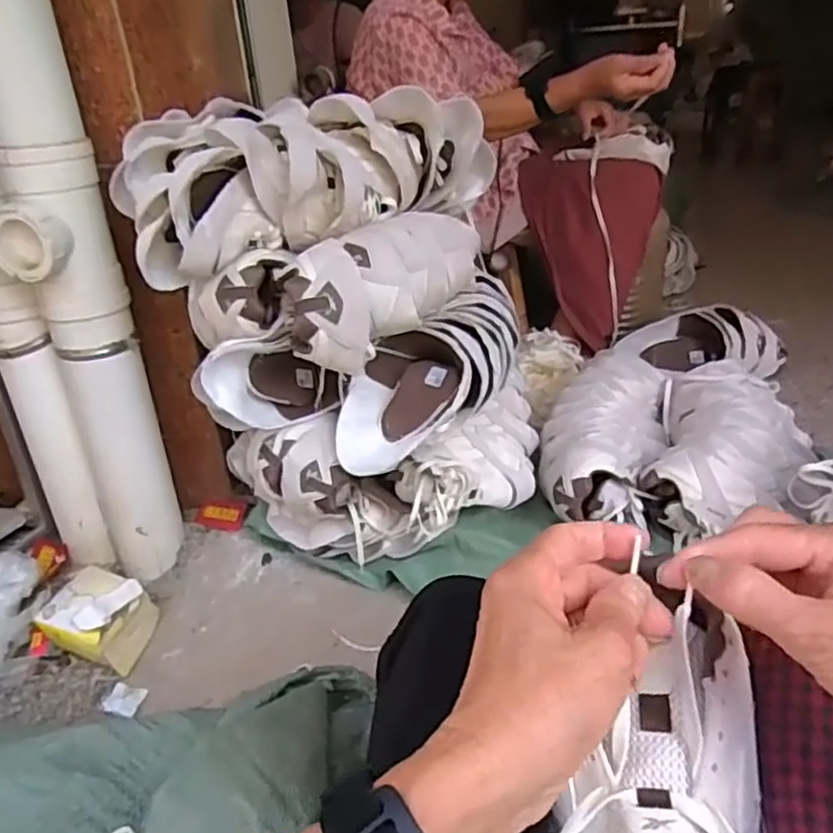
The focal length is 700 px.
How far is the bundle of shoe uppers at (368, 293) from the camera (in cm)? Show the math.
Edges: (295, 353), (462, 220)
Actual span ≈ 27.6 cm
Span in pixels = √((462 − 295)² + (353 − 220)²) = 213 px
Depth = focal length × actual span / span in pixels = 700 × 27.6 / 213 = 90.7 cm
